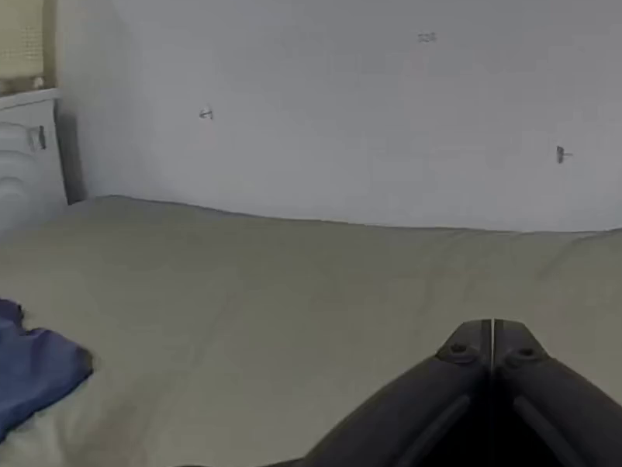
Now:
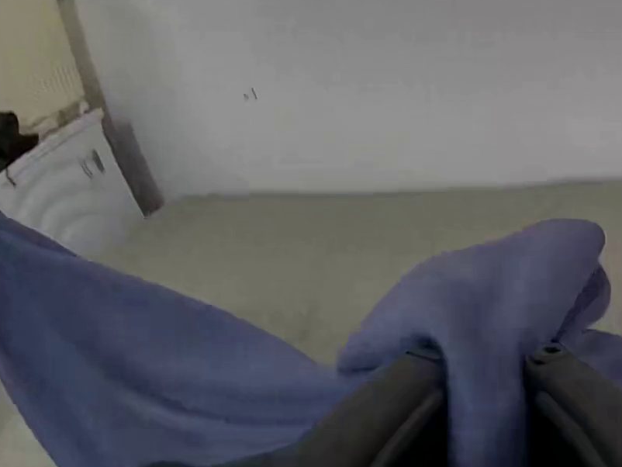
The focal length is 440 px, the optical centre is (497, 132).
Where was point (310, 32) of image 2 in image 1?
[275, 71]
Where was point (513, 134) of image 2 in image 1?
[427, 186]
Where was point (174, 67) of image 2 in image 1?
[138, 72]
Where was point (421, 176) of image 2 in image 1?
[342, 213]
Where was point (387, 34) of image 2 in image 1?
[341, 86]
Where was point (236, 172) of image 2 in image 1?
[169, 184]
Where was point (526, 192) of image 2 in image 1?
[434, 233]
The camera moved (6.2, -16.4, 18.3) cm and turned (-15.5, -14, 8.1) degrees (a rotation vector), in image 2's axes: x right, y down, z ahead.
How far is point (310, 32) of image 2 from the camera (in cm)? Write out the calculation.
In image 1: (275, 71)
Lens distortion: too large to triangulate
Depth by eye ~ 90.4 cm
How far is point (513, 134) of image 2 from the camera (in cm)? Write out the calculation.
In image 1: (427, 186)
Lens distortion: small
Corrected for the turn = (427, 186) rotated by (15.5, 14, -8.1) degrees = (535, 68)
Shift in y = 68 - 134 = -66 px
Pixels from centre = 68 - 132 = -64 px
Depth = (focal length * move down - pixels from centre * move ahead) / shift = (440 * (-16.4) - (-64) * 18.3) / (-66) = (-7216 - (-1171.2)) / (-66) = -6044.8 / (-66) = 91.6 cm
